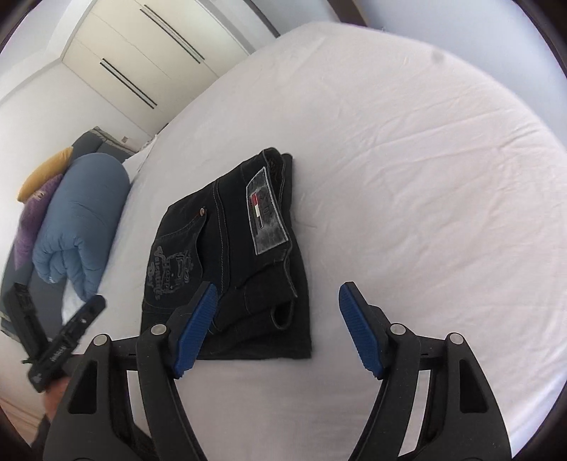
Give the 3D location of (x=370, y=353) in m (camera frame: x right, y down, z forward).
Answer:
(0.035, 0.046, 0.068)

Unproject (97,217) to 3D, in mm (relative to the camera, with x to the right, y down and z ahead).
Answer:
(-784, -58, 721)

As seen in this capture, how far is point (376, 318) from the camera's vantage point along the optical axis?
79 millimetres

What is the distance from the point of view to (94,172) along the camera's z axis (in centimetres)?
78.5

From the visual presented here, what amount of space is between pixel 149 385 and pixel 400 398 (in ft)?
0.242

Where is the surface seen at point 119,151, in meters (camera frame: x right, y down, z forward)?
(-1.728, -0.875, 1.835)

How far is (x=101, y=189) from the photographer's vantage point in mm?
795

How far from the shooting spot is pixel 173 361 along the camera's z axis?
60 millimetres

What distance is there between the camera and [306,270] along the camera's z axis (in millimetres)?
183

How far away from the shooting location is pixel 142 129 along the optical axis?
250.9 centimetres

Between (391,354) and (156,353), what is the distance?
0.084 metres

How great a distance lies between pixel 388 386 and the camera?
0.156 feet

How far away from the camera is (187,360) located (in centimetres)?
6.6

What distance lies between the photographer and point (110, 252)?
0.713 metres
